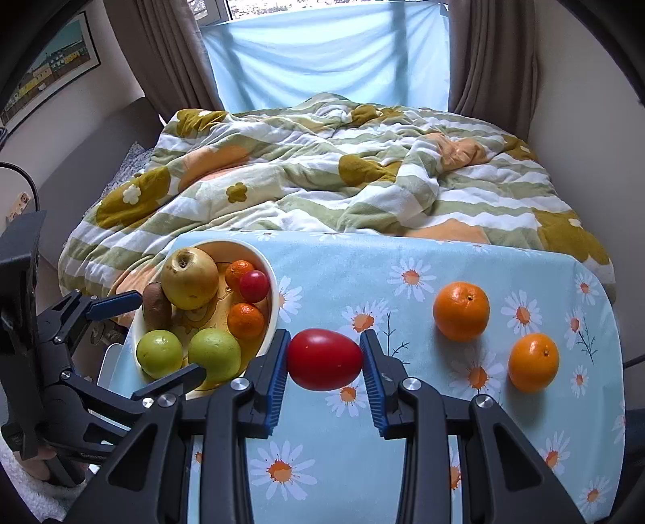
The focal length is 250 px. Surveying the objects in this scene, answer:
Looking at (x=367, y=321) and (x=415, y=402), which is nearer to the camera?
(x=415, y=402)

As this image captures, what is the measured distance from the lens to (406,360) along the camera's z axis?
0.708ft

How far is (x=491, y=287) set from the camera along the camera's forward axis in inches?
9.41

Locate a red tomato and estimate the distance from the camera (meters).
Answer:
(324,358), 0.099 meters

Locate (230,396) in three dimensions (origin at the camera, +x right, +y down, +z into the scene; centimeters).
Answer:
(-2.9, 3.9, 6.8)

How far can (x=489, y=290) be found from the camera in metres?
0.237

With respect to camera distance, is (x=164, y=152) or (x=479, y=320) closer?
(x=479, y=320)

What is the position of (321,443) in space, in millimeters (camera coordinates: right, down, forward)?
(-1, 150, 185)

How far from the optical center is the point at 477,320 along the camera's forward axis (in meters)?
0.185

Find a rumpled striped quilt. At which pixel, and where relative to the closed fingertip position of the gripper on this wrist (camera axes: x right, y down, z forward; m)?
(322,173), offset (-0.002, -0.313, 0.506)

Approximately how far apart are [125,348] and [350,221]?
0.455 m

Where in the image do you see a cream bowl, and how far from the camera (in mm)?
(274, 290), 236 mm

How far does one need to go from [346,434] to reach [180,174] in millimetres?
856

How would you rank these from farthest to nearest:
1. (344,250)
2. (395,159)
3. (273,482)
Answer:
(395,159)
(344,250)
(273,482)

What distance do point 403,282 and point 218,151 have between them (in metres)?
0.748

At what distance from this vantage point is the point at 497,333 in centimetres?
21.0

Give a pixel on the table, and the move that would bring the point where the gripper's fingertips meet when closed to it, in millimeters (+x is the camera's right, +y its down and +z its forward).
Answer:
(398,446), offset (65, 114, 44)

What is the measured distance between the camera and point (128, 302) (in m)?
0.171

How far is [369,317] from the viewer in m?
0.245

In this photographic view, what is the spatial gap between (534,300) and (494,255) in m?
0.080

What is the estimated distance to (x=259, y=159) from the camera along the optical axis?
0.759 m
